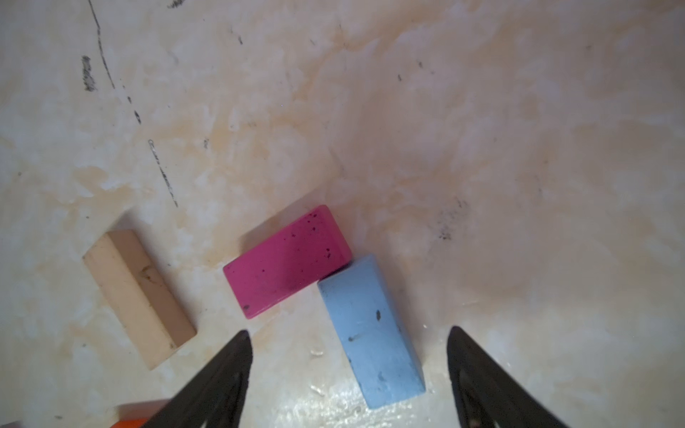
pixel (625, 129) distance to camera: 102 millimetres.
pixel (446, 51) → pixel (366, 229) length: 88 millimetres.
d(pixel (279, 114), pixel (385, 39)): 65 millimetres.
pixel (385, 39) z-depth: 119 millimetres.
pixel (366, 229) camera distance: 124 millimetres.
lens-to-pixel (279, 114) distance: 131 millimetres.
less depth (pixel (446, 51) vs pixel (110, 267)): Pixel (446, 51).
